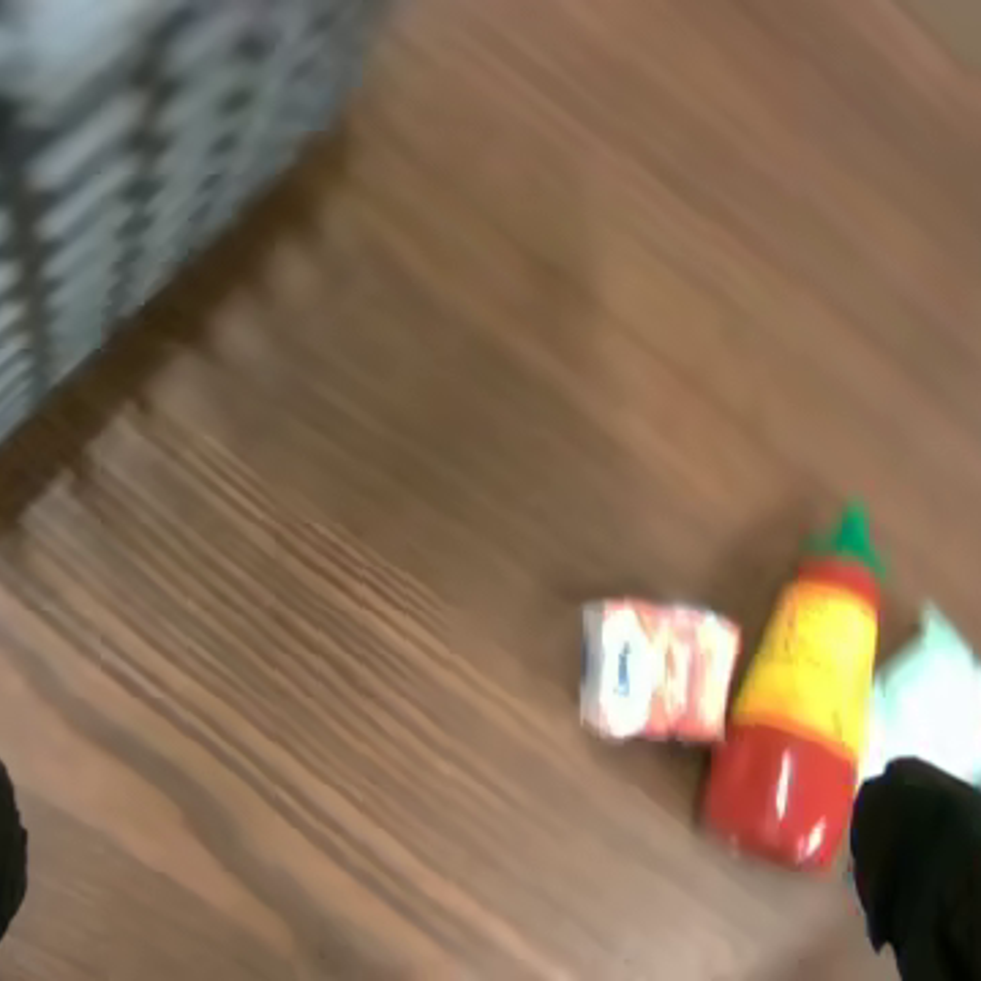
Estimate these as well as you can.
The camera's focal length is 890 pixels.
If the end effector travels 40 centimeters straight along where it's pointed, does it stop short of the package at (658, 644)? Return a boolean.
False
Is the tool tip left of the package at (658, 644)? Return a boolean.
True
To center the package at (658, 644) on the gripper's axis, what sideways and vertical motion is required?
Right 9.1 centimeters; down 16.0 centimeters
